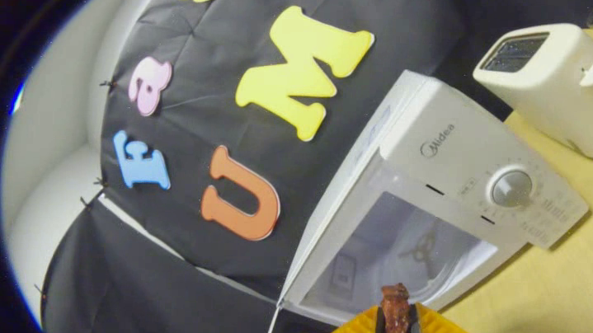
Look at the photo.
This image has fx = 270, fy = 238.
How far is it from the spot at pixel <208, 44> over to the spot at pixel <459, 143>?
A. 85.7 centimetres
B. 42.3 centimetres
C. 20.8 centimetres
A
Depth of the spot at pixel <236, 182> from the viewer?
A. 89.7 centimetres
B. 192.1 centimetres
A
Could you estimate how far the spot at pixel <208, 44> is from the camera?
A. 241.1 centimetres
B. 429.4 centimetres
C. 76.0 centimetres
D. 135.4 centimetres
C
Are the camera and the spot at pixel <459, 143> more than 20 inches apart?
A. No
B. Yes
A
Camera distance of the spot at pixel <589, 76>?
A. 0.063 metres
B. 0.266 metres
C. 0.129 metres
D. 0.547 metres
C
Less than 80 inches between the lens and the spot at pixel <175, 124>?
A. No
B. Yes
B
